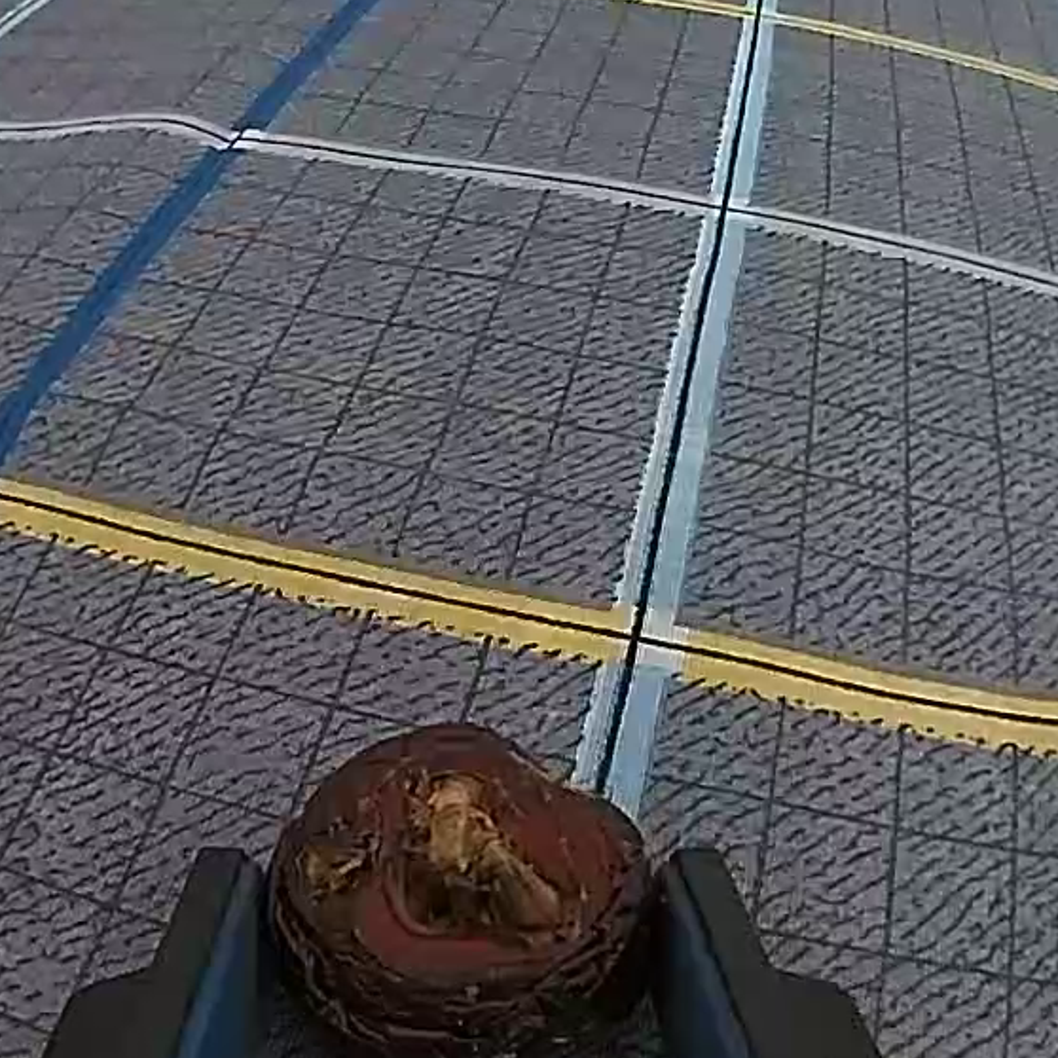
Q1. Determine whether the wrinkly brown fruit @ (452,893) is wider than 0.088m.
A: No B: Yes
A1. A: No

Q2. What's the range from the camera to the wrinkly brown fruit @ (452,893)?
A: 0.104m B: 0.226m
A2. A: 0.104m

